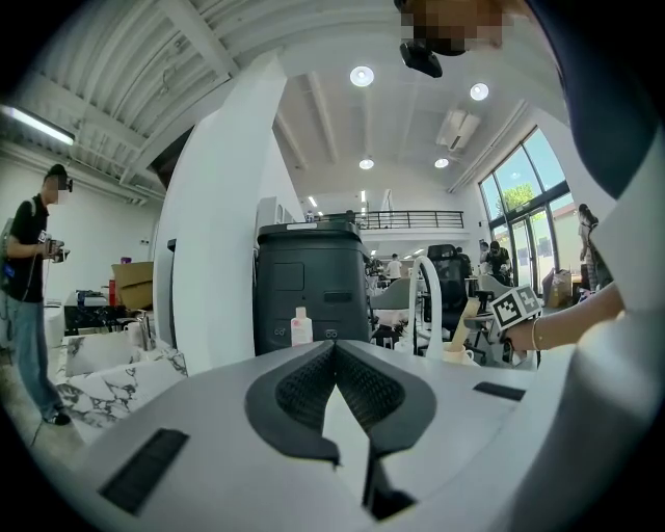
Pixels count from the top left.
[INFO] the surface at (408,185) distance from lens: 546 centimetres
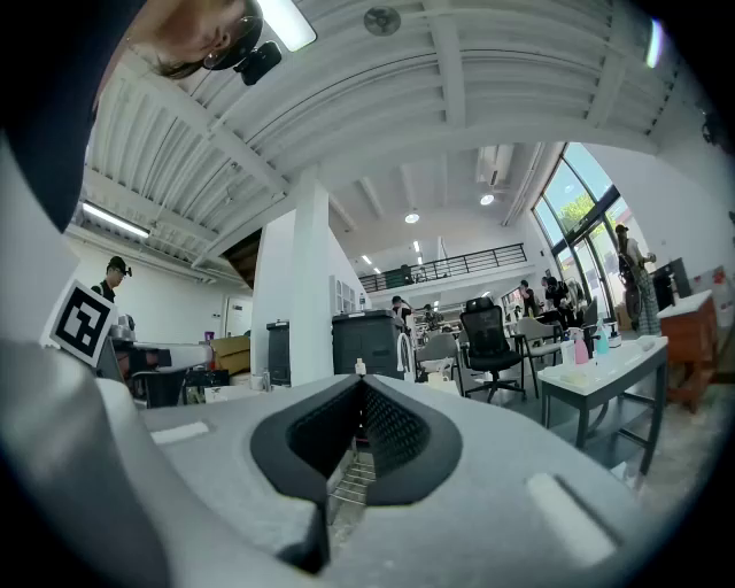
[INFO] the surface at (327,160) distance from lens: 155 centimetres
